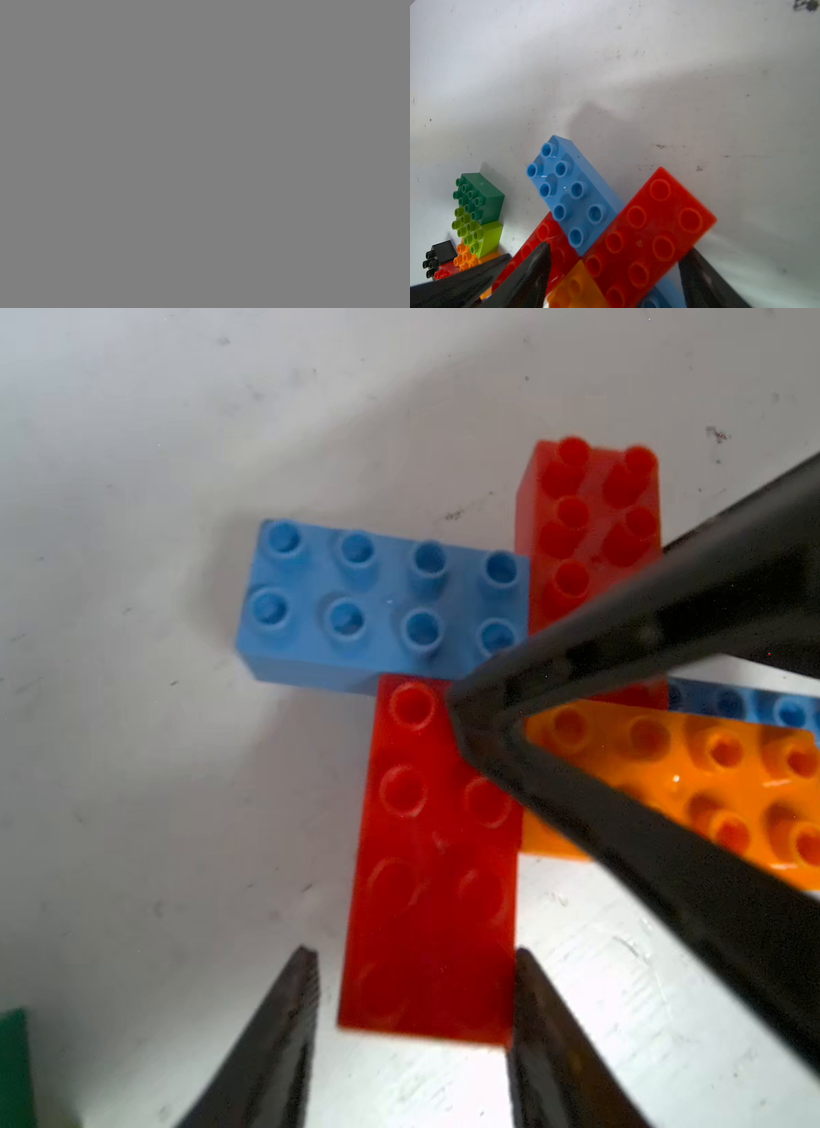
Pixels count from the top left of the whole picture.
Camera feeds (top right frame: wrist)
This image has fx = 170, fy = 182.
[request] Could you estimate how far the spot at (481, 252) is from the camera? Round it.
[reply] 0.19 metres.
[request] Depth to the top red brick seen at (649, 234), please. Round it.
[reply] It's roughly 0.08 metres from the lens.
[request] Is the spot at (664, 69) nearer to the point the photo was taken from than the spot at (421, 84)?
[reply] Yes.
